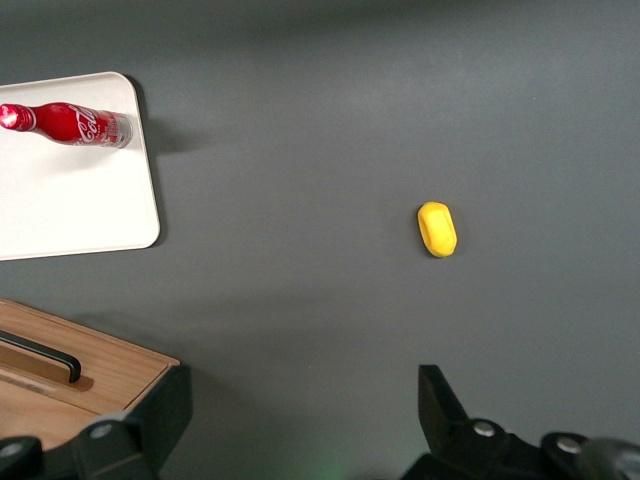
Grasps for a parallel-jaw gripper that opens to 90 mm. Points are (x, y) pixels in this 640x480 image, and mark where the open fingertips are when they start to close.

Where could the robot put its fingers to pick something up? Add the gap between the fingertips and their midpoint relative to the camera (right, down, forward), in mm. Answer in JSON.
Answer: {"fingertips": [[413, 233], [457, 222]], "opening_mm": 64, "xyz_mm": [162, -18, 566]}

